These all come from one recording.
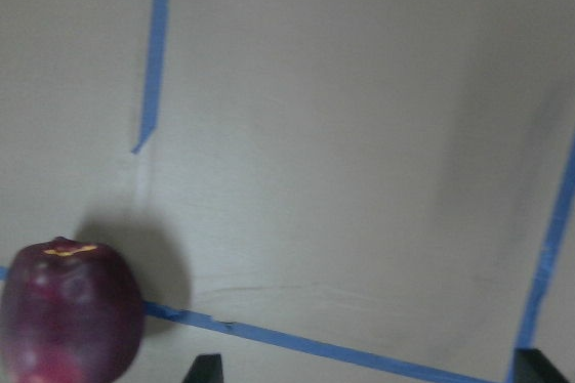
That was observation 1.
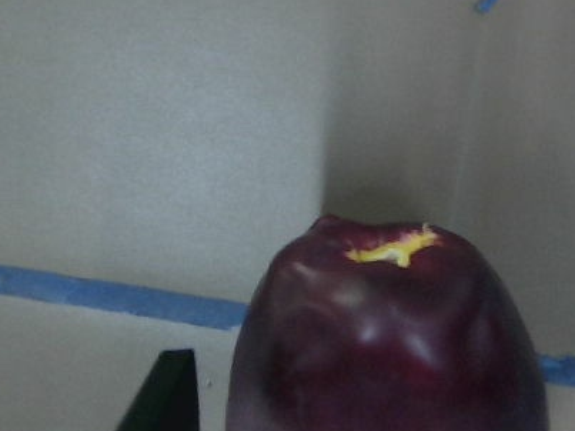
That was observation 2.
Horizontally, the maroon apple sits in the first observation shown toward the left.
